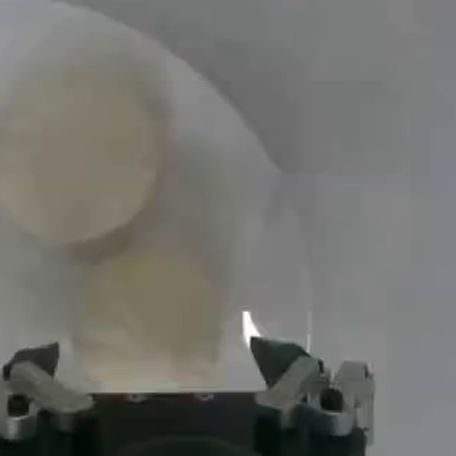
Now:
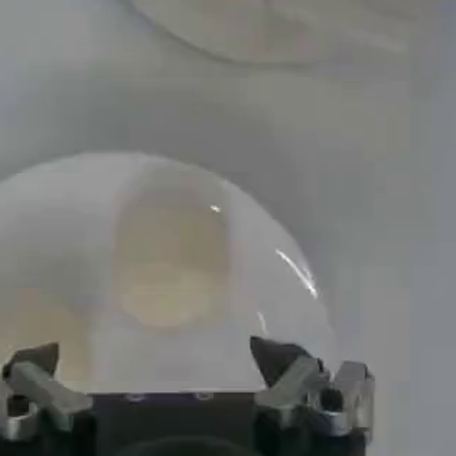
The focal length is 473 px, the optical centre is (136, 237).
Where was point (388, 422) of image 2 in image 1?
[376, 386]
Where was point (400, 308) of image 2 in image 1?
[404, 242]
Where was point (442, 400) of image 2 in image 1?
[450, 363]
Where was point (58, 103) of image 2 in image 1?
out of view
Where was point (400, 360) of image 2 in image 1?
[398, 309]
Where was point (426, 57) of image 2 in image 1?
out of view
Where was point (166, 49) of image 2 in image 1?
out of view
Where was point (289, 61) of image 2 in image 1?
out of view
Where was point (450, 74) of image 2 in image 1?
out of view
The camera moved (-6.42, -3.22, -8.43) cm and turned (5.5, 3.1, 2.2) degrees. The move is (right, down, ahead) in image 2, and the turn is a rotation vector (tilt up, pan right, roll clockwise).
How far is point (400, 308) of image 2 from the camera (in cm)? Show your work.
Same point in image 1: (404, 242)
Lens distortion: small
Corrected for the turn = (404, 242) rotated by (-5.5, -3.1, -2.2) degrees = (373, 277)
Parallax in y = 277 - 308 = -31 px
Pixels from centre = 277 - 237 = 40 px
Depth = (focal length * move down - pixels from centre * move ahead) / parallax = (473 * (-3.22) - 40 * (-8.43)) / (-31) = (-1523.06 - (-337.2)) / (-31) = -1185.86 / (-31) = 38.3 cm
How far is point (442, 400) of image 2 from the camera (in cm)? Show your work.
Same point in image 1: (450, 363)
Lens distortion: too large to triangulate
Depth by eye ~ 39.1 cm
